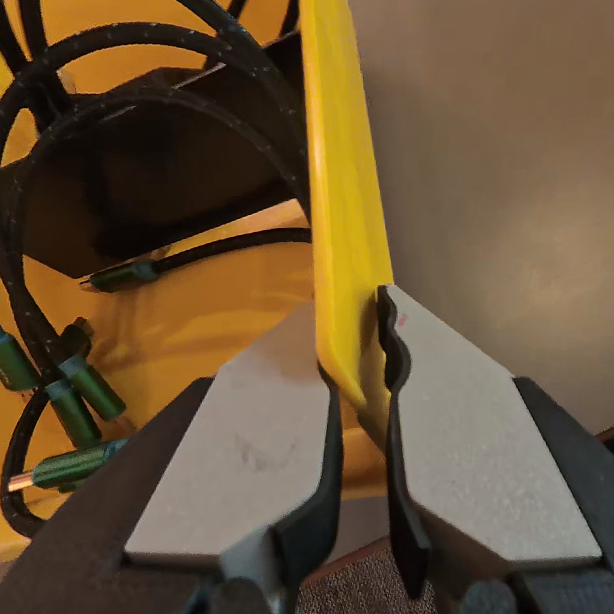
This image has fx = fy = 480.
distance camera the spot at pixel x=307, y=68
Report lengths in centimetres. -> 13.3 centimetres
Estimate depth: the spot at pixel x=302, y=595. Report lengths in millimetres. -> 898 millimetres
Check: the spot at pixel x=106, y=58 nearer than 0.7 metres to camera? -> yep
